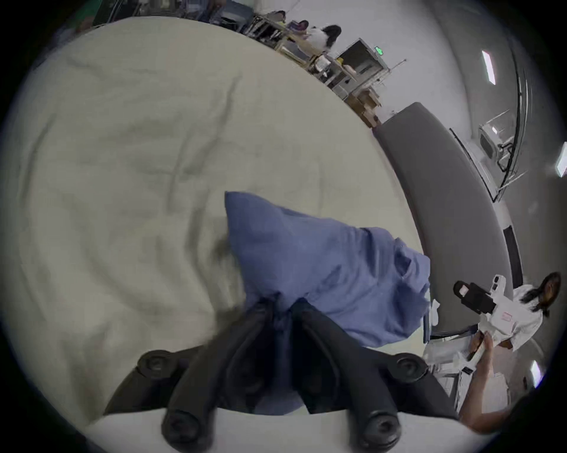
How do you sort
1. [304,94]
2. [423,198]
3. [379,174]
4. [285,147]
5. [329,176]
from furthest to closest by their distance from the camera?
[423,198] → [379,174] → [304,94] → [329,176] → [285,147]

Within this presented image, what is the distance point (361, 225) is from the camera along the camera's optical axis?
27.3 centimetres

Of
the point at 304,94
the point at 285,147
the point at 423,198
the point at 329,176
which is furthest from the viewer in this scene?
the point at 423,198

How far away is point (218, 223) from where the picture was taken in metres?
0.13

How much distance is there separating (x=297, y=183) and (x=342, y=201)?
3.75 inches

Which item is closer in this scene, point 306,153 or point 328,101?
point 306,153

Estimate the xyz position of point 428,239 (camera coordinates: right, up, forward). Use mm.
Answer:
(768, -62, 674)

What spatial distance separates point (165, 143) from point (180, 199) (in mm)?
61

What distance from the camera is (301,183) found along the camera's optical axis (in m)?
0.21

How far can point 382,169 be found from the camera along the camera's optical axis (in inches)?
23.71

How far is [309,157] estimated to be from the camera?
0.25 metres

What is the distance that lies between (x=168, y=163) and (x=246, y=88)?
8.90 inches

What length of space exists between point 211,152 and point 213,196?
49mm

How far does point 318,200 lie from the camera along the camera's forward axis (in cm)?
21.7

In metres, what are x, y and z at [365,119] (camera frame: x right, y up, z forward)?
(2.430, 3.219, 3.928)

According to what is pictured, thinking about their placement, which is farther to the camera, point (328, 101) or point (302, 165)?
point (328, 101)

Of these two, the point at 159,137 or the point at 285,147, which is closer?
the point at 159,137

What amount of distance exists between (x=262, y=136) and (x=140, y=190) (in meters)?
0.16

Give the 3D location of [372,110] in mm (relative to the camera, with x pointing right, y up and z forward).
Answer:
(2981, 3944, 4230)

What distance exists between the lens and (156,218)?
0.328 feet

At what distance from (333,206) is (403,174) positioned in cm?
96.4

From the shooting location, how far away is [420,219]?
0.73 m

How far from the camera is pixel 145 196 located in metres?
0.10
